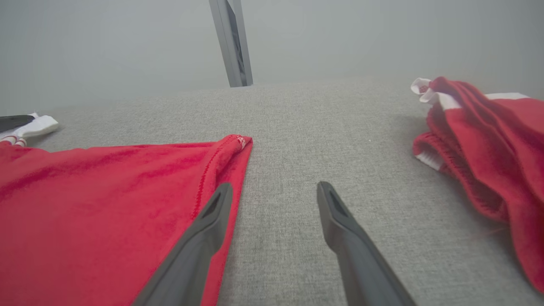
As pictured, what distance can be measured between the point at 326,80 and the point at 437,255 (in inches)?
9.80

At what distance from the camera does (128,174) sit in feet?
0.555

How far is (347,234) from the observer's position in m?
0.075

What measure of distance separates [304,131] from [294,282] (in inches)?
5.49

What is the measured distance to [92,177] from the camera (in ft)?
0.563

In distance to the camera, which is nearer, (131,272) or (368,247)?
(368,247)

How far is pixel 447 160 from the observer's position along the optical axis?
0.459ft

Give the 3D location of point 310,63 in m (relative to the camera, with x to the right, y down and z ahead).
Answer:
(0.106, -0.288, 0.565)

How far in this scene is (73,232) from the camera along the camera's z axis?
5.33 inches

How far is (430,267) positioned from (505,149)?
0.078m

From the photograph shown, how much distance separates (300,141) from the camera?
7.69 inches

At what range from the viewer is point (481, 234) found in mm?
119

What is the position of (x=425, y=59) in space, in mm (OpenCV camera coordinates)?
(410, -291, 541)

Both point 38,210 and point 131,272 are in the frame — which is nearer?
point 131,272

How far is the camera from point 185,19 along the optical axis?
0.499 m

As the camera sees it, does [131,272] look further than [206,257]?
Yes

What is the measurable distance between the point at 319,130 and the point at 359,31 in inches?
18.10

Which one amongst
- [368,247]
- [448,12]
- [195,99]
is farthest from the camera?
[448,12]

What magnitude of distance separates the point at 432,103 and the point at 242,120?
6.72 inches

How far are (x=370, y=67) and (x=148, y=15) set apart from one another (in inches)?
22.75

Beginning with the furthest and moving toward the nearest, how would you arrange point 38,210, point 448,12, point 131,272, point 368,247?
1. point 448,12
2. point 38,210
3. point 131,272
4. point 368,247

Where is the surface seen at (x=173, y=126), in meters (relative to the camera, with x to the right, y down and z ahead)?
(-0.108, -0.048, 0.232)

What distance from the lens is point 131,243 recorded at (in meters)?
0.129
